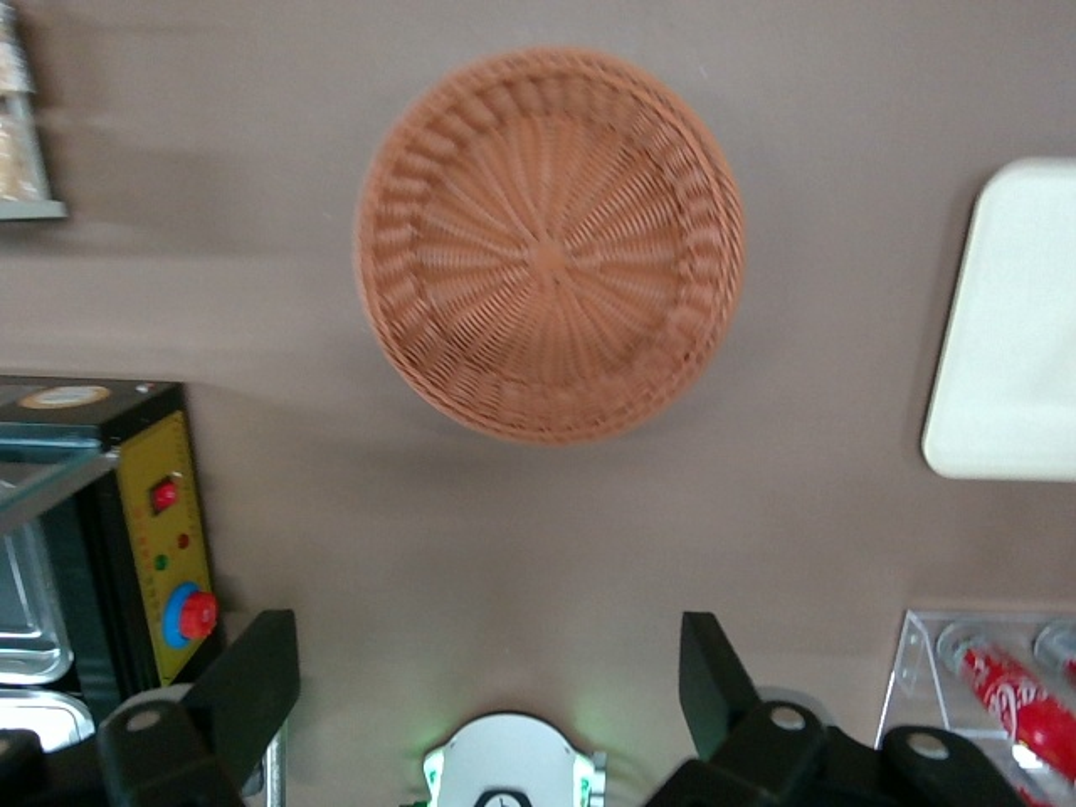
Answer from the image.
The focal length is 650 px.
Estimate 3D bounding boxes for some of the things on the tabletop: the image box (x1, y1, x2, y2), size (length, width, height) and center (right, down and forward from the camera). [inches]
- round wicker basket: [356, 49, 743, 444], [11.1, 11.0, 2.3], [0.4, -4.4, 20.4] in

